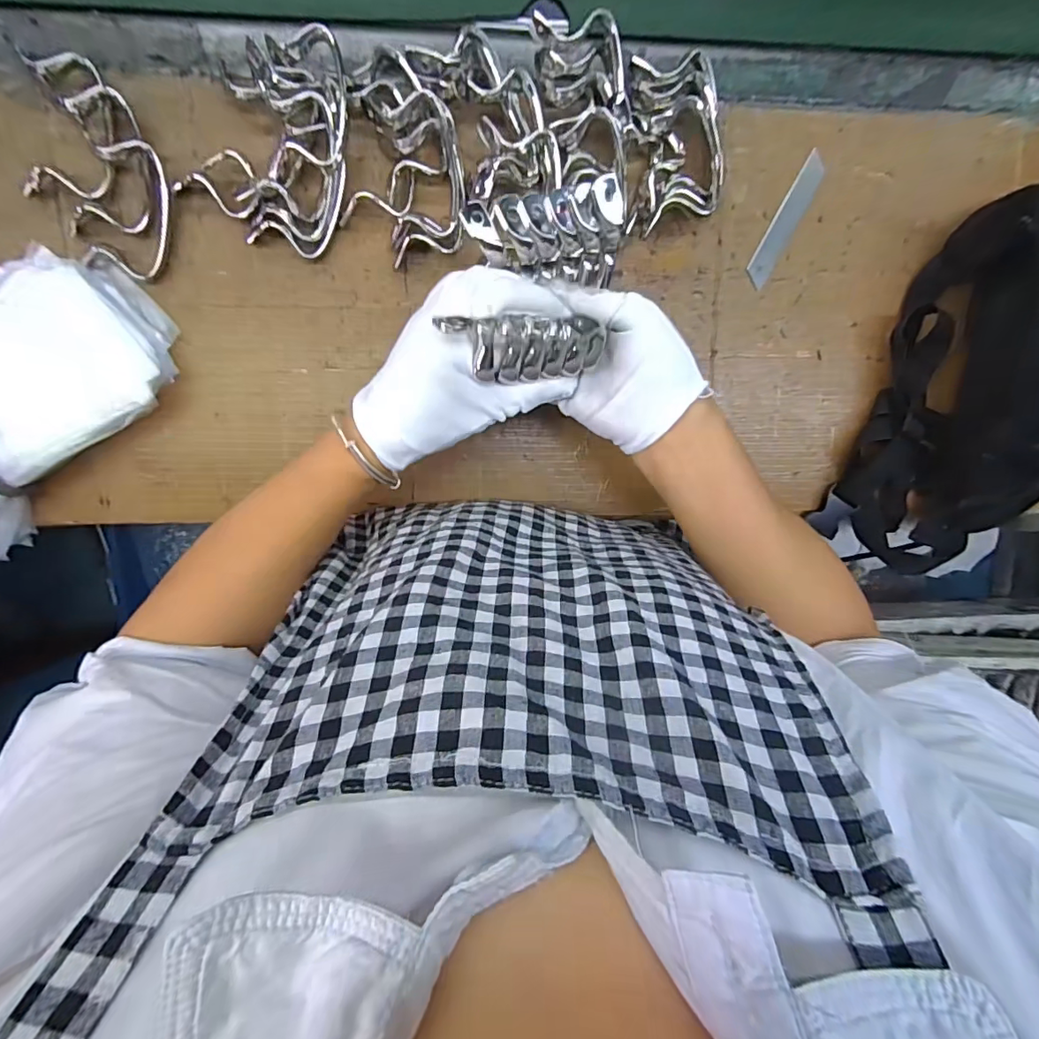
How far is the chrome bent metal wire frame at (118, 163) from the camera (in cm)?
34.3
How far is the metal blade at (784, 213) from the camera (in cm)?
39.0
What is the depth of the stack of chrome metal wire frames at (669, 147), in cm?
36.0
